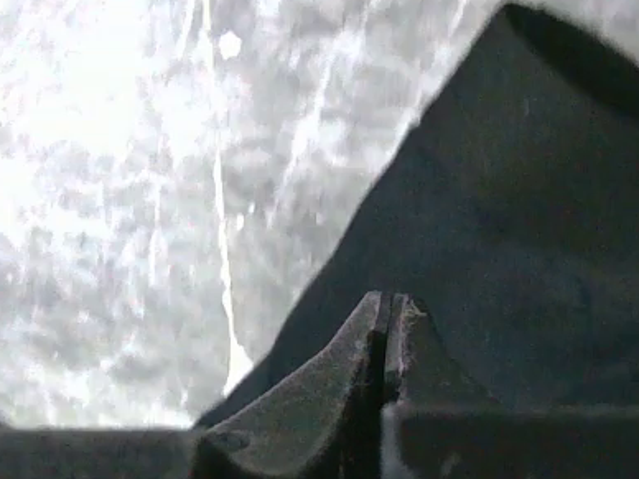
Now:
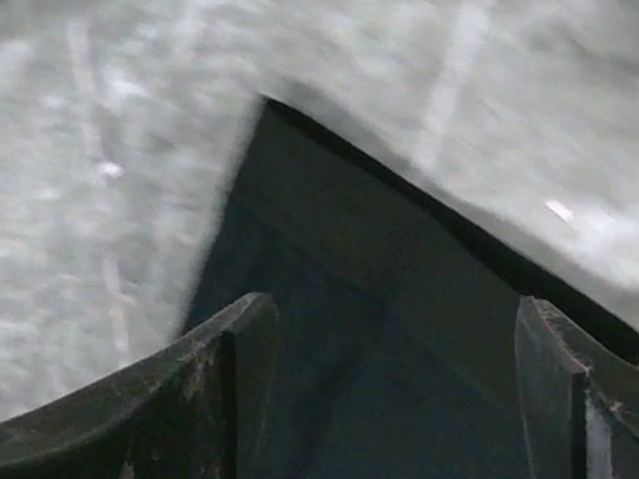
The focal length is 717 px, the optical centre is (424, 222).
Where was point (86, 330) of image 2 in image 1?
[177, 245]
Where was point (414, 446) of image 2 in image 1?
out of view
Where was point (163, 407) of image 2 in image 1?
on the gripper
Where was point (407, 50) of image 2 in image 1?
out of view
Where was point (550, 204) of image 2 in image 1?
out of view
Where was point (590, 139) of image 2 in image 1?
out of view
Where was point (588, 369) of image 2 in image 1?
on the gripper
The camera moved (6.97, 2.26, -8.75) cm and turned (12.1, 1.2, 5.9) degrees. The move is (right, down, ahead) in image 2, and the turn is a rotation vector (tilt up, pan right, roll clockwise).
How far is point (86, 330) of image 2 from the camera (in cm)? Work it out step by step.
Same point in image 1: (177, 245)
Lens distortion: small
With the camera's turn undone = (177, 245) rotated by (-12.1, -1.2, -5.9) degrees = (163, 428)
Shift in y = 428 - 330 = 98 px
Pixels from centre = 428 - 222 = 206 px
Depth = (focal length * move down - pixels from centre * move ahead) / shift = (717 * 2.26 - 206 * (-8.75)) / 98 = (1620.42 - (-1802.5)) / 98 = 3422.92 / 98 = 34.9 cm
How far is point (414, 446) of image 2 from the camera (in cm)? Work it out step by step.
Same point in image 1: out of view, so can't triangulate
Estimated depth ~ 26.6 cm
